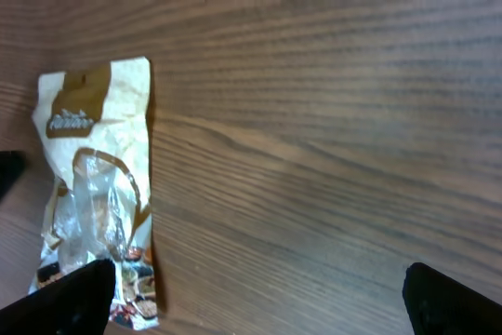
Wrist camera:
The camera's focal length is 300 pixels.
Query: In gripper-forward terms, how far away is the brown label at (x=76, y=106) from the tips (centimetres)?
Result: About 18.2 cm
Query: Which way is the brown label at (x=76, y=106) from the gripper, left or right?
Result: Left
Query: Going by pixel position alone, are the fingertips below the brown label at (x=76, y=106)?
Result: Yes
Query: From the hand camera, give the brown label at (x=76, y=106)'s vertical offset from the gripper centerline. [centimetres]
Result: 1.1 cm up
